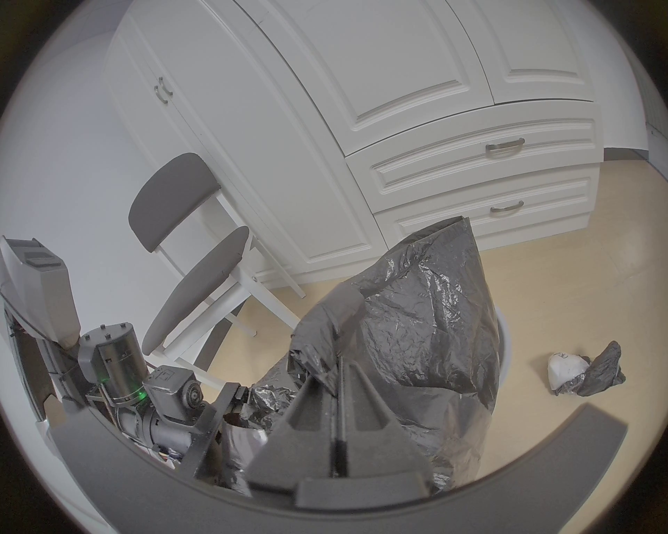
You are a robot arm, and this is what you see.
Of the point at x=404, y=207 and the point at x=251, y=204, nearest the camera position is the point at x=404, y=207.
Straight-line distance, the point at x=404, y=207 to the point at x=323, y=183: 24.8 centimetres.
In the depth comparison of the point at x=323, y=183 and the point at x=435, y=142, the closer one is the point at x=435, y=142.
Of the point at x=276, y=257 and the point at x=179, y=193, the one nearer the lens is the point at x=179, y=193.
